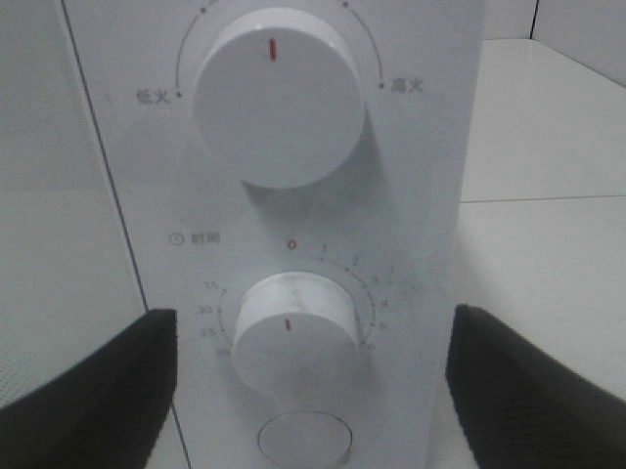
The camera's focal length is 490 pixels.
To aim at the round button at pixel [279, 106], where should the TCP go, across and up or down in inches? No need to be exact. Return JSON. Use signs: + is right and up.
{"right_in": 0, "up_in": 2}
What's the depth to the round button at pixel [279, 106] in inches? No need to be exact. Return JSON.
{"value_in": 4}
